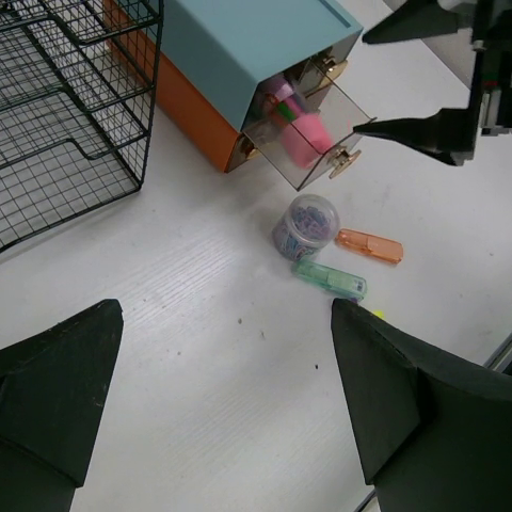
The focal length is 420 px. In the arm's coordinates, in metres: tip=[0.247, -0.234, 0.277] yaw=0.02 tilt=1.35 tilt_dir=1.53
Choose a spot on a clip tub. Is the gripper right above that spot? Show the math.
Clip tub: pixel (306, 224)
Where the gripper would land: (165, 403)
Gap right in the image ~ 0.134 m
Gap up in the image ~ 0.178 m
Image right, in the arm's axes = (cos(yaw), sin(yaw)) = (cos(0.02), sin(0.02)) = (1.000, 0.020)
Image up, in the arm's axes = (-sin(yaw), cos(yaw)) = (-0.020, 1.000)
Move = gap right * image right + gap up * image up = 0.134 * (1.000, 0.020) + 0.178 * (-0.020, 1.000) = (0.130, 0.181) m
Goal = tip + move = (0.247, -0.234) + (0.130, 0.181) = (0.377, -0.053) m
Length of the move = sqrt(0.130**2 + 0.181**2) = 0.223 m
Lined up (within 0.02 m)? 0.223 >= 0.02, so no
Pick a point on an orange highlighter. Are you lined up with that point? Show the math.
Orange highlighter: pixel (370, 245)
Where the gripper would land: (165, 403)
Gap right in the image ~ 0.229 m
Gap up in the image ~ 0.181 m
Image right, in the arm's axes = (cos(yaw), sin(yaw)) = (cos(0.02), sin(0.02)) = (1.000, 0.020)
Image up, in the arm's axes = (-sin(yaw), cos(yaw)) = (-0.020, 1.000)
Move = gap right * image right + gap up * image up = 0.229 * (1.000, 0.020) + 0.181 * (-0.020, 1.000) = (0.225, 0.186) m
Goal = tip + move = (0.247, -0.234) + (0.225, 0.186) = (0.472, -0.048) m
Length of the move = sqrt(0.225**2 + 0.186**2) = 0.292 m
Lined up (within 0.02 m)? 0.292 >= 0.02, so no
